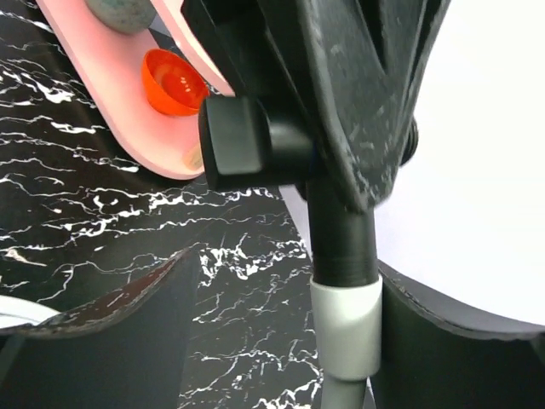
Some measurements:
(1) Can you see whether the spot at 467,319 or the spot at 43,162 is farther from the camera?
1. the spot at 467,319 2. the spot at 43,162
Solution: 2
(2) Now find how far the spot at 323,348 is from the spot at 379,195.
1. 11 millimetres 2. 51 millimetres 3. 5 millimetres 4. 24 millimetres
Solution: 2
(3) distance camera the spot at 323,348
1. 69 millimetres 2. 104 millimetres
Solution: 2
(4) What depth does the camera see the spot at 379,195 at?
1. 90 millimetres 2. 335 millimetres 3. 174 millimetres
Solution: 1
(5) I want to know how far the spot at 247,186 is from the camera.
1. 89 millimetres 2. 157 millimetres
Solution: 1
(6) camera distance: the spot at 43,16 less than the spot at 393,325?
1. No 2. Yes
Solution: 1
